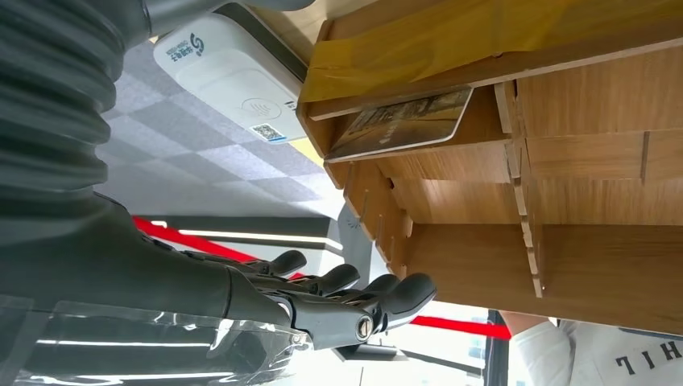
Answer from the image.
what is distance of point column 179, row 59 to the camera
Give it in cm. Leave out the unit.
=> 22.4
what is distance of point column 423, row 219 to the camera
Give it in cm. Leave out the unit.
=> 28.6
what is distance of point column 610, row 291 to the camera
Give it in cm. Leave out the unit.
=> 20.4
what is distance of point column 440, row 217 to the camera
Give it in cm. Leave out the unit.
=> 27.6
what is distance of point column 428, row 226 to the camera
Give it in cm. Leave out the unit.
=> 28.8
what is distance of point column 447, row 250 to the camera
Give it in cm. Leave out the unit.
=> 27.0
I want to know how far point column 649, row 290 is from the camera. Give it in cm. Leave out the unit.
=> 19.5
